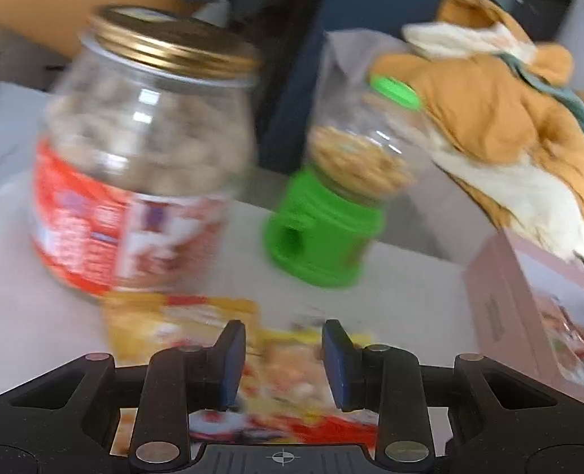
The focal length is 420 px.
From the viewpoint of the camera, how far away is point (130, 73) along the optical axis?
0.16 m

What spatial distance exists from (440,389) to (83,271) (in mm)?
177

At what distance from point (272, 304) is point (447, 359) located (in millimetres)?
139

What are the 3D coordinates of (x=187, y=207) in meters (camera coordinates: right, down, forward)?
(-0.048, -0.014, 0.191)

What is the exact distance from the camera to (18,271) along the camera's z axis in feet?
0.66

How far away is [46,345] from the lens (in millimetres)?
176

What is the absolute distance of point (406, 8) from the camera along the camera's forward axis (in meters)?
1.26

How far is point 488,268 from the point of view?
14.18 inches

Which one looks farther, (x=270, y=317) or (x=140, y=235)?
(x=270, y=317)

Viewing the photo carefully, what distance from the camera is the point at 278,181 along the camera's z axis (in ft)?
5.10

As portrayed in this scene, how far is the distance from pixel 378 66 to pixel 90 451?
1.18m

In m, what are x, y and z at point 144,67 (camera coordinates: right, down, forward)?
(-0.061, -0.070, 0.159)

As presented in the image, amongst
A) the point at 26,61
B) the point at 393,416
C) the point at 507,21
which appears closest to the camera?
the point at 393,416

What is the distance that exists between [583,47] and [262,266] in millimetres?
1713

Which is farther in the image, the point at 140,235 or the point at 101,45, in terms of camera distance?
the point at 140,235

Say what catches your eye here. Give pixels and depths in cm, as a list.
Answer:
- green candy dispenser [336, 205]: 28.1 cm
- yellow-red packet [290, 378]: 19.4 cm
- large biscuit jar [143, 176]: 17.5 cm

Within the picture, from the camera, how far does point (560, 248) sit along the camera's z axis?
0.71 m

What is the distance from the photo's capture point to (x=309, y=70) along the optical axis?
138.7cm
